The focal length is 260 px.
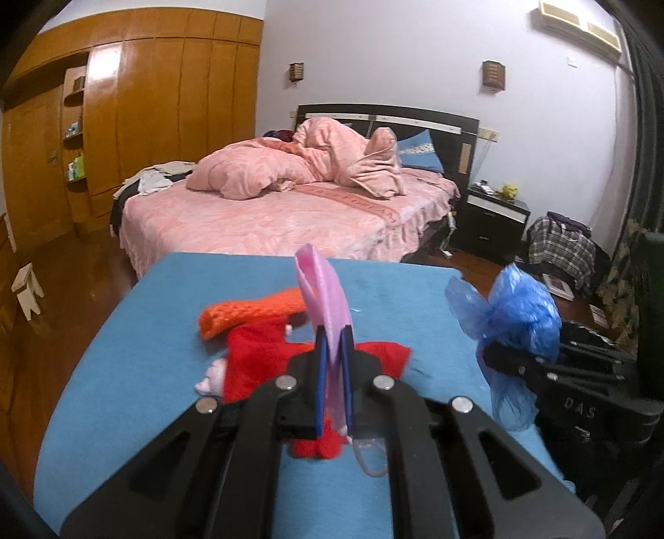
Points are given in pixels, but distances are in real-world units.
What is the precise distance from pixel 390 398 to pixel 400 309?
307mm

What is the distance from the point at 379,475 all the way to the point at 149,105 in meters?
3.280

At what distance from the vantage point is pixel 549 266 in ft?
4.776

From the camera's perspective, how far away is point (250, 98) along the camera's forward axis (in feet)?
9.208

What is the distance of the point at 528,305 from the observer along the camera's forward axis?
13.2cm

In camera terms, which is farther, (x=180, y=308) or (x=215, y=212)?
(x=215, y=212)

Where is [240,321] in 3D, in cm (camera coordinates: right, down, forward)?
(-8.8, 4.6, 22.8)

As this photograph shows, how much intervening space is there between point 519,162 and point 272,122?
2921mm

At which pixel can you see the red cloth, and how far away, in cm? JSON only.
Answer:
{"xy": [266, 357], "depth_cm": 22.1}

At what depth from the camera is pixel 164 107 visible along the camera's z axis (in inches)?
76.06

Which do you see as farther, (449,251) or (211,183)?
(449,251)

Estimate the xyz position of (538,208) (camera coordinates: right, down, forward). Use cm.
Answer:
(169.0, -53.6, 155.0)

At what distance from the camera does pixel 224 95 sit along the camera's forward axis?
247.9cm

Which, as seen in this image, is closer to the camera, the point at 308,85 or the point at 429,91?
the point at 429,91

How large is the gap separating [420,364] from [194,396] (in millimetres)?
255

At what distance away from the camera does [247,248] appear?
58.8cm

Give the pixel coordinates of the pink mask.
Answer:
(322,286)

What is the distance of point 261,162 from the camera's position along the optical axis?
0.904 meters

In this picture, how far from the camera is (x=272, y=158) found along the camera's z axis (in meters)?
0.951
